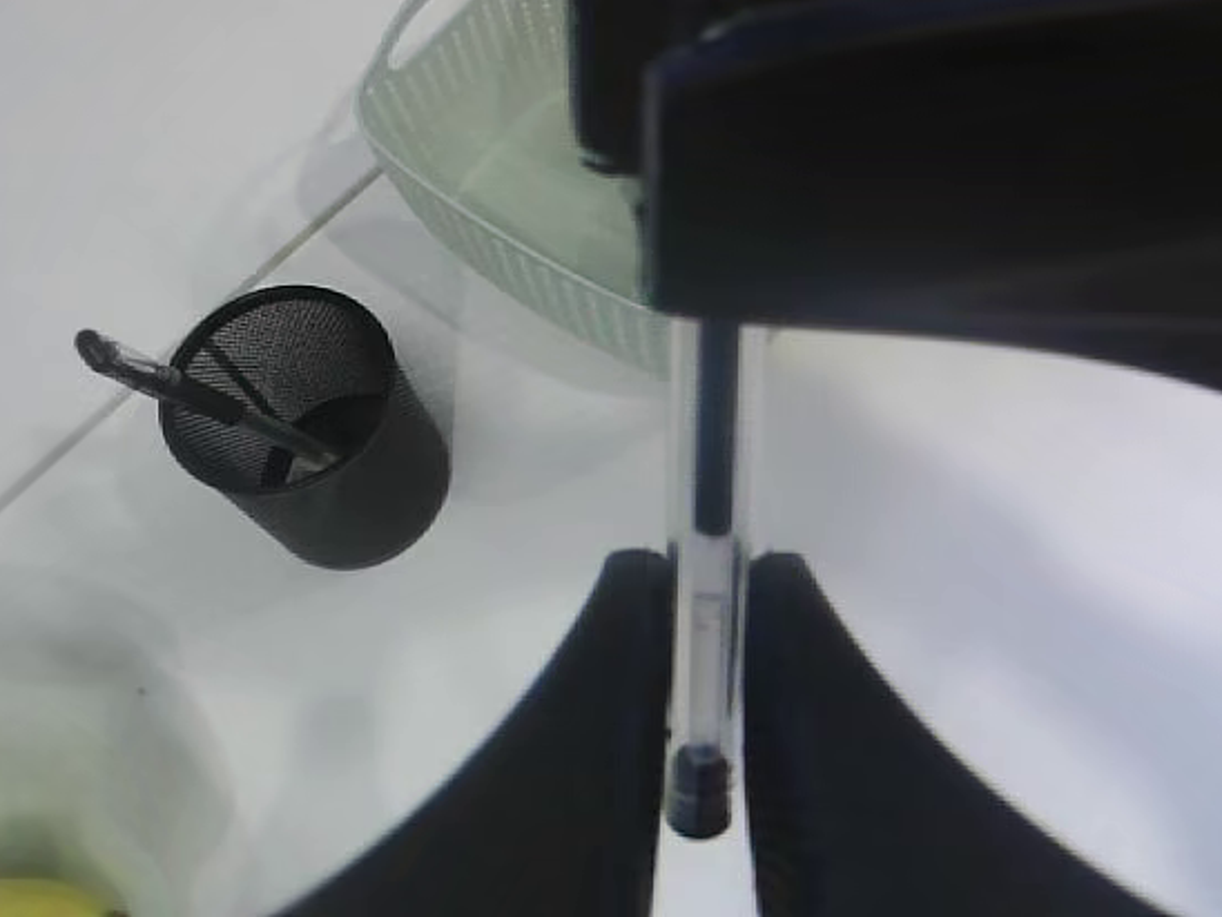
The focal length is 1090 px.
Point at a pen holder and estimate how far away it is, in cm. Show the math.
Location: (299, 353)
Endpoints: (196, 328), (435, 512)
Apparent span = √((435 − 196)² + (512 − 328)²) = 302 px
True span ≈ 12.2 cm
Depth = focal length × true span ÷ apparent span = 1090 × 12.2 ÷ 302 = 44.0 cm
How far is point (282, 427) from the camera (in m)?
0.433
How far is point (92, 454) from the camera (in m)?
0.495
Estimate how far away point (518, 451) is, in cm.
49.4
